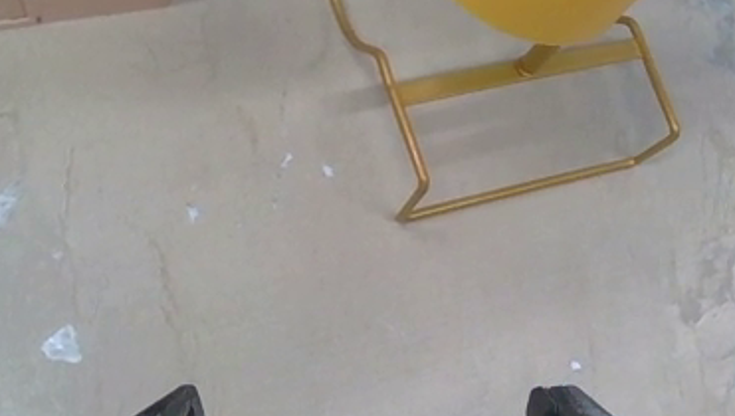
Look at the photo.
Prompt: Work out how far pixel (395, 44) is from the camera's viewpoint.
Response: about 473 mm

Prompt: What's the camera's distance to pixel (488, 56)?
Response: about 485 mm

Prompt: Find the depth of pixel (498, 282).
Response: about 446 mm

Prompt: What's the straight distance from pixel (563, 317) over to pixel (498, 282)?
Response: about 41 mm

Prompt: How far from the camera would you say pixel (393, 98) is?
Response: about 409 mm

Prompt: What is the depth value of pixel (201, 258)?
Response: about 415 mm

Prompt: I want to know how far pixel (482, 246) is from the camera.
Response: about 450 mm

